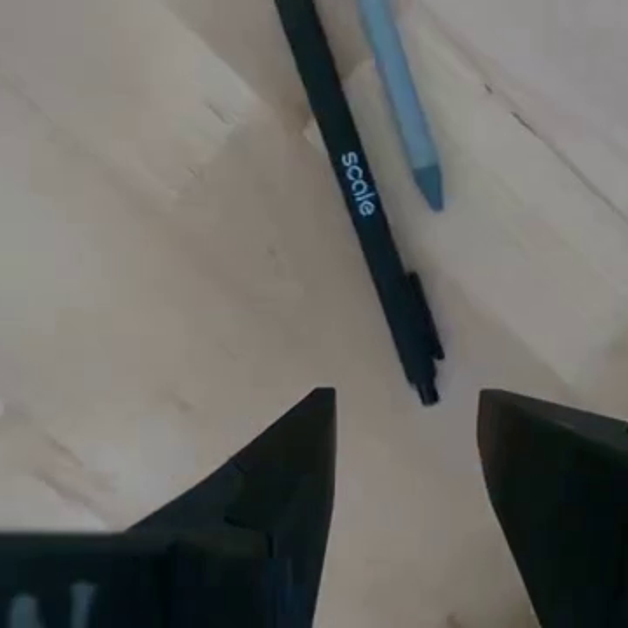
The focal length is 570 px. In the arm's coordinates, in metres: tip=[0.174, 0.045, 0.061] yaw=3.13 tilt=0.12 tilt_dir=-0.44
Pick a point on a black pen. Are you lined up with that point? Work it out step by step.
Black pen: at (407, 313)
Where the gripper would land: (421, 303)
Offset right in the image ≈ -0.004 m
Offset up in the image ≈ -0.003 m
Image right, in the arm's axes = (cos(yaw), sin(yaw)) = (cos(3.13), sin(3.13)) = (-1.000, 0.012)
Image up, in the arm's axes = (-sin(yaw), cos(yaw)) = (-0.012, -1.000)
Move = offset right × image right + offset up × image up = -0.004 × (-1.000, 0.012) + (-0.003) × (-0.012, -1.000) = (0.004, 0.003) m
Target = tip + move = (0.174, 0.045) + (0.004, 0.003) = (0.178, 0.048) m
Length of the move = √(0.004² + 0.003²) = 0.005 m
Lined up (within 0.02 m)? 0.005 < 0.02, so yes
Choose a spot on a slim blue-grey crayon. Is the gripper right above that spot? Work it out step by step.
Slim blue-grey crayon: at (419, 129)
Where the gripper would land: (421, 303)
Offset right in the image ≈ -0.002 m
Offset up in the image ≈ 0.051 m
Image right, in the arm's axes = (cos(yaw), sin(yaw)) = (cos(3.13), sin(3.13)) = (-1.000, 0.012)
Image up, in the arm's axes = (-sin(yaw), cos(yaw)) = (-0.012, -1.000)
Move = offset right × image right + offset up × image up = -0.002 × (-1.000, 0.012) + 0.051 × (-0.012, -1.000) = (0.001, -0.051) m
Target = tip + move = (0.174, 0.045) + (0.001, -0.051) = (0.175, -0.006) m
Length of the move = √(0.001² + (-0.051)²) = 0.051 m
Lined up (within 0.02 m)? 0.051 ≥ 0.02, so no
